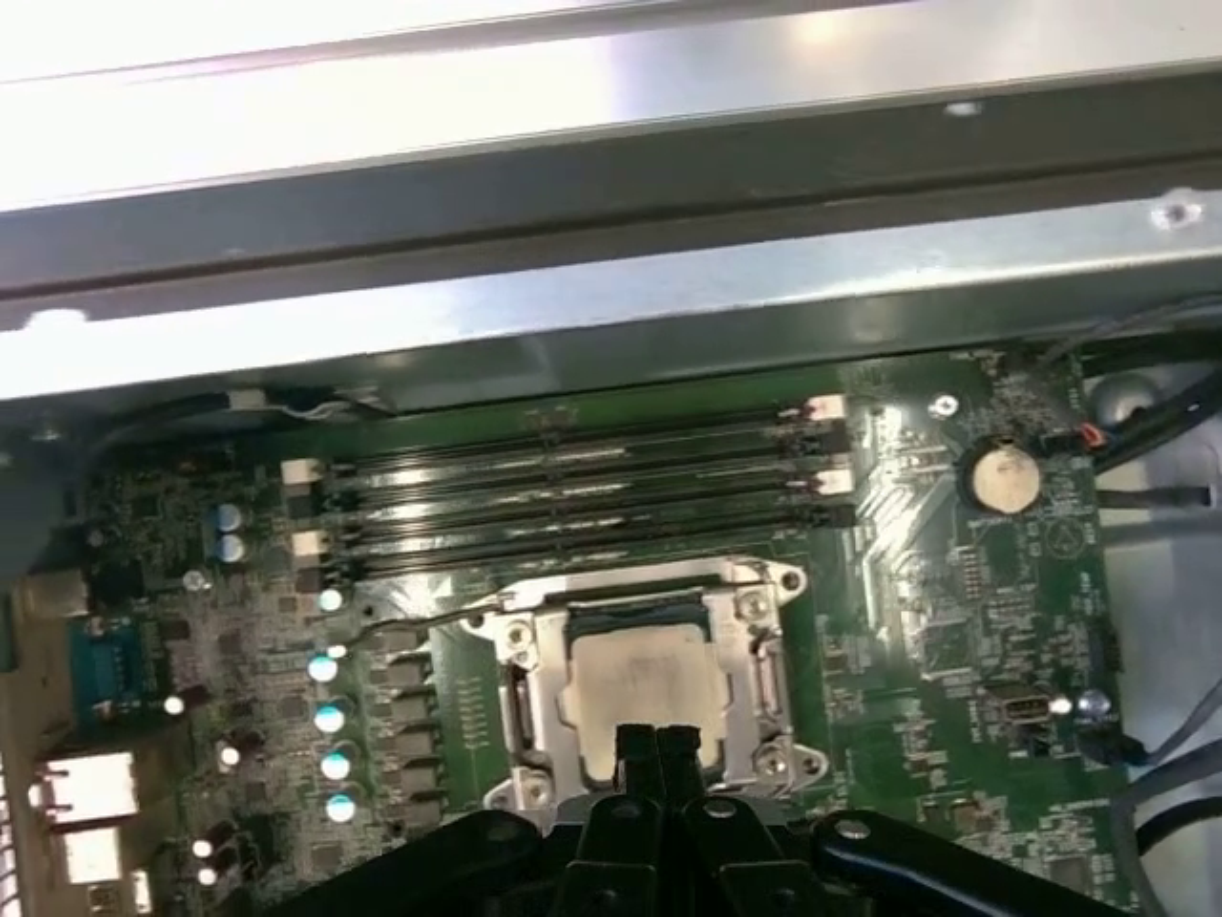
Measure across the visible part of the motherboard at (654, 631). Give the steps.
Actual size ≈ 30.4 cm
Endpoints: (68, 638), (1110, 627)
Apparent size = sqrt((1110 - 68)^2 + (638 - 627)^2) = 1042 px
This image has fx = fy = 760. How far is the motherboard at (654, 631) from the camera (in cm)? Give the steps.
Distance = focal length * actual size / apparent size = 760 * 30.4 / 1042 = 22.2 cm
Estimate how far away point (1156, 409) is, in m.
0.23
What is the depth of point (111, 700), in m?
0.22
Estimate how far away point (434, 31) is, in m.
0.25
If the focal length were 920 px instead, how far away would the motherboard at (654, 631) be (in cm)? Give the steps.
Distance = focal length * actual size / apparent size = 920 * 30.4 / 1042 = 26.8 cm
